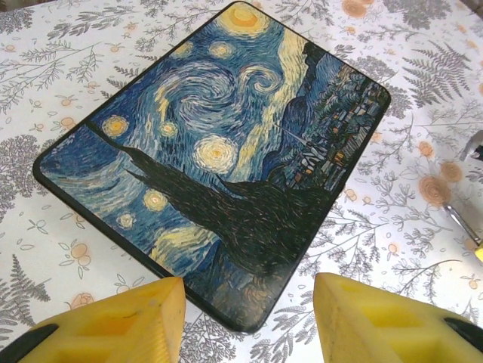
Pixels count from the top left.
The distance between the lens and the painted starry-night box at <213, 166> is 8 in.
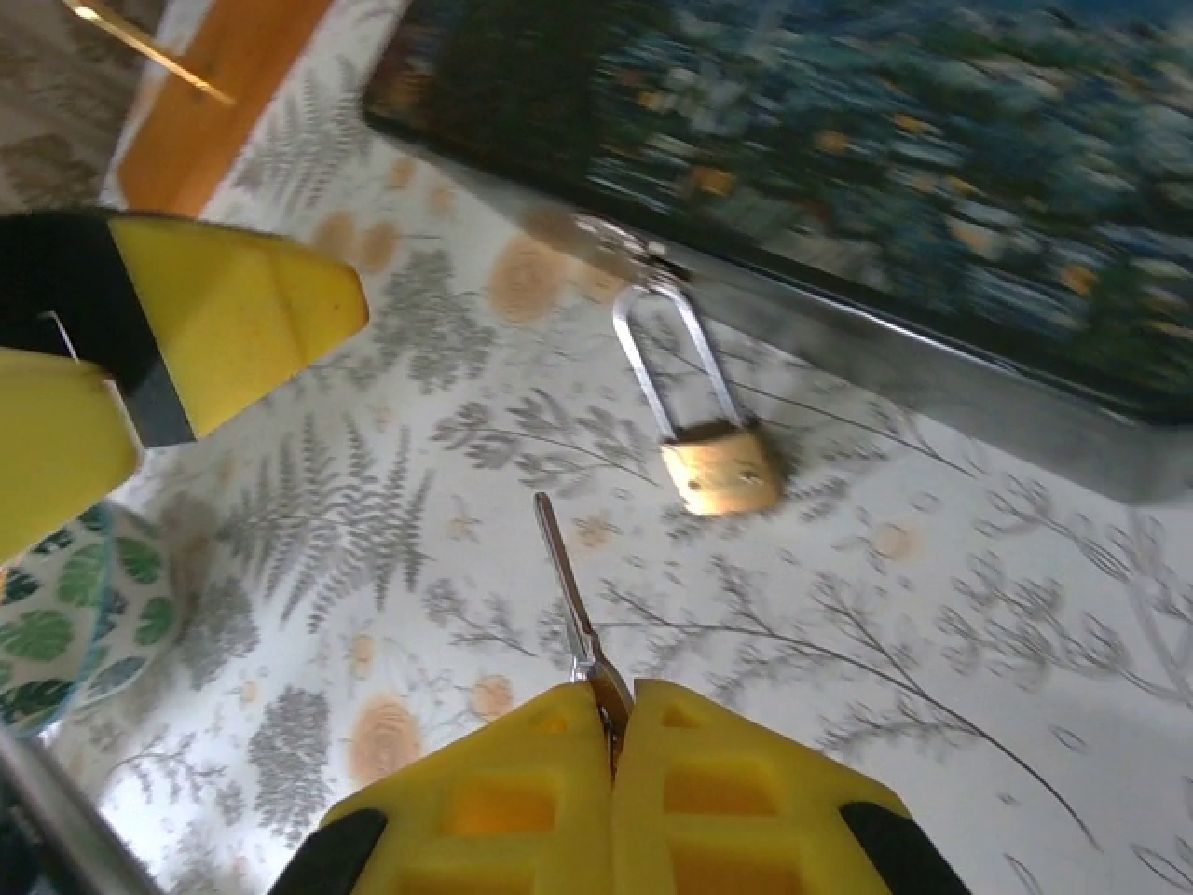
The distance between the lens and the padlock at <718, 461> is 8 in.
